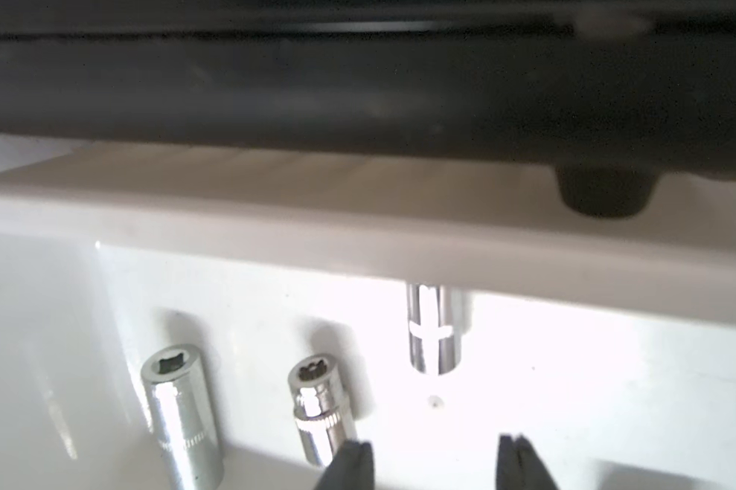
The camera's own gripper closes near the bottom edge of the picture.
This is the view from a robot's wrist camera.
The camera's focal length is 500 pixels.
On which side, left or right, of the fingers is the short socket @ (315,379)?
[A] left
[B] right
A
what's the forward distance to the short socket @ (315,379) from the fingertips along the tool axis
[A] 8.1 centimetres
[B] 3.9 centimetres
B
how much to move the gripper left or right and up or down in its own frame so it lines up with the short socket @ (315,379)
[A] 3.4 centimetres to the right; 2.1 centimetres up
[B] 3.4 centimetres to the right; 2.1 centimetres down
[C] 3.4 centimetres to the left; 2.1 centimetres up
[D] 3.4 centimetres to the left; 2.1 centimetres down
D
